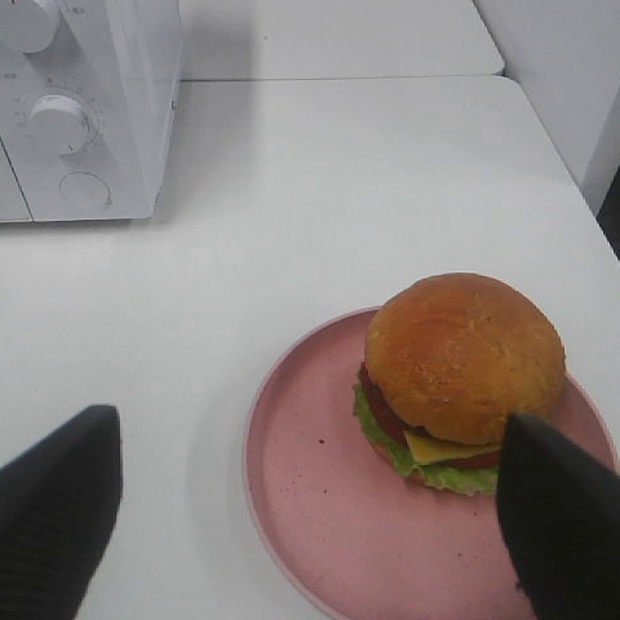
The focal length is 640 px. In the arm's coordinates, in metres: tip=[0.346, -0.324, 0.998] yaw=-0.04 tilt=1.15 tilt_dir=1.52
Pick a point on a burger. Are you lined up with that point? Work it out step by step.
Burger: at (461, 375)
Going straight down, the gripper lands: below the picture
Offset right in the picture ≈ 0.077 m
Offset up in the picture ≈ 0.128 m
Picture right, in the arm's axes = (cos(yaw), sin(yaw)) = (cos(-0.04), sin(-0.04)) = (0.999, -0.040)
Picture up, in the arm's axes = (-sin(yaw), cos(yaw)) = (0.040, 0.999)
Move = offset right × picture right + offset up × picture up = 0.077 × (0.999, -0.040) + 0.128 × (0.040, 0.999) = (0.082, 0.125) m
New position = tip + move = (0.346, -0.324) + (0.082, 0.125) = (0.428, -0.199) m
Length of the move = √(0.082² + 0.125²) = 0.149 m
Lined up (within 0.02 m)? 0.149 ≥ 0.02, so no
